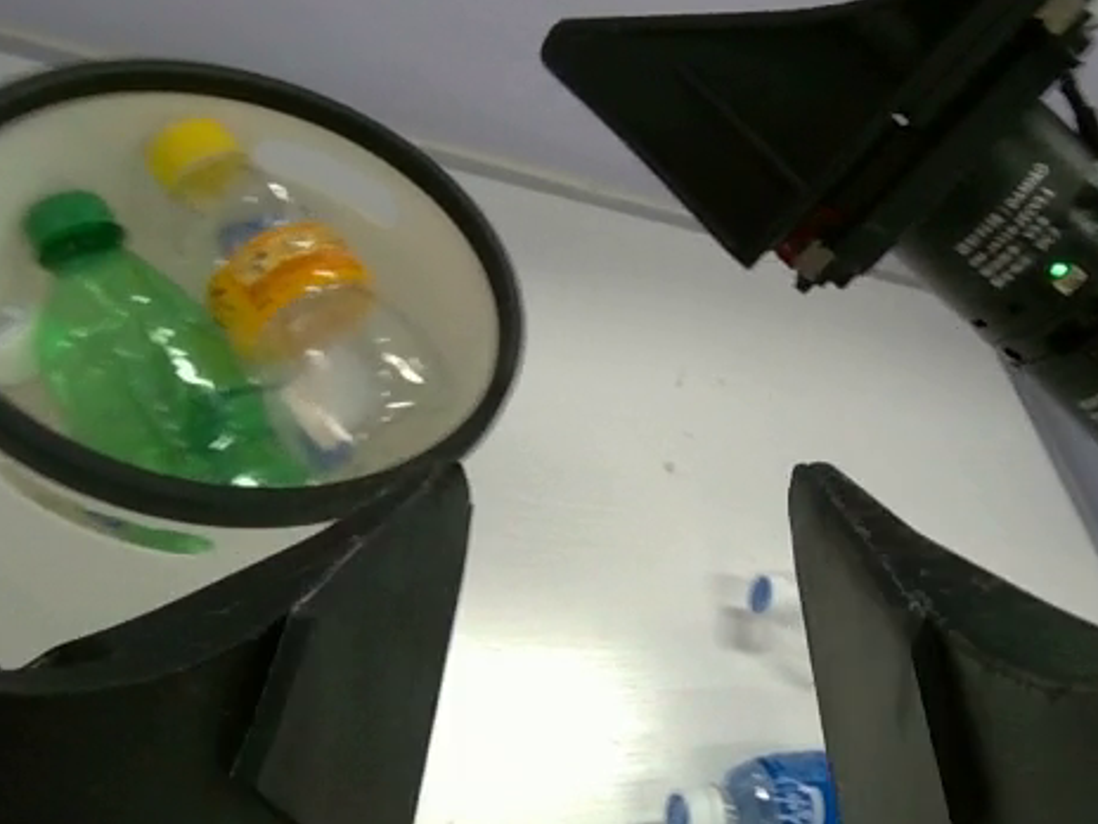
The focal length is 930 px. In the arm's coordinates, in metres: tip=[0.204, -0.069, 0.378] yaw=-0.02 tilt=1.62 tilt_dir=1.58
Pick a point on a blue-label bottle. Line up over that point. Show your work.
Blue-label bottle: pixel (774, 815)
Where the gripper would land: below the picture
Error right in the picture ≈ 0.247 m
Error up in the picture ≈ 0.071 m
Picture right, in the arm's axes = (cos(yaw), sin(yaw)) = (cos(-0.02), sin(-0.02)) = (1.000, -0.020)
Picture up, in the arm's axes = (-sin(yaw), cos(yaw)) = (0.020, 1.000)
Move = error right × picture right + error up × picture up = 0.247 × (1.000, -0.020) + 0.071 × (0.020, 1.000) = (0.248, 0.066) m
Target = tip + move = (0.204, -0.069) + (0.248, 0.066) = (0.452, -0.003) m
Distance to move = √(0.248² + 0.066²) = 0.257 m
Lined up before the move (within 0.02 m)? 0.257 ≥ 0.02, so no
